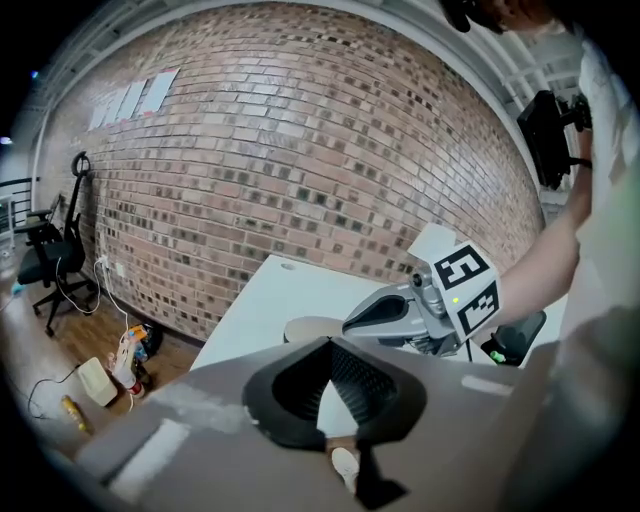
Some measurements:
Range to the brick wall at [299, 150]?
53.2 centimetres.
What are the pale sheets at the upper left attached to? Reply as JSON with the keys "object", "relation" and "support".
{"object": "pale sheets", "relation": "on", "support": "brick wall"}
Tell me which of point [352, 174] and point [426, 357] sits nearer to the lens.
Point [426, 357].
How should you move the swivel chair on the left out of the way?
Roll it gently, avoiding the nearby cables.
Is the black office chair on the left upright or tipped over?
The black office chair is upright.
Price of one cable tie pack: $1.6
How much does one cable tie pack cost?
$1.6
